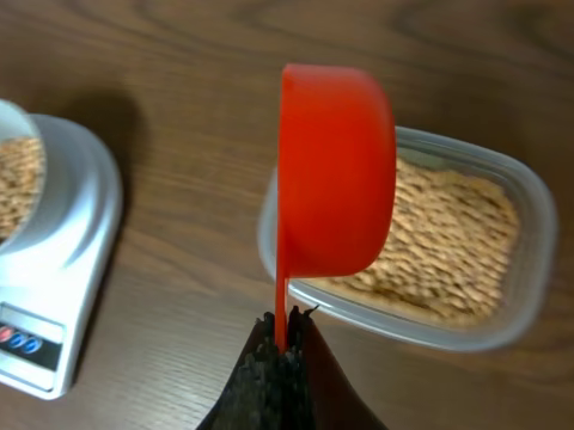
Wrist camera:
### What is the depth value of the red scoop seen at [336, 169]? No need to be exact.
~9 cm

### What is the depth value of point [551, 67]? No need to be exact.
~30 cm

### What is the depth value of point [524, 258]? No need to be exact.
~23 cm

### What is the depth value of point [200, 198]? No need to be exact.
~32 cm

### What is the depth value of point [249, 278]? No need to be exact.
~31 cm

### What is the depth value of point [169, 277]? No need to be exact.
~32 cm

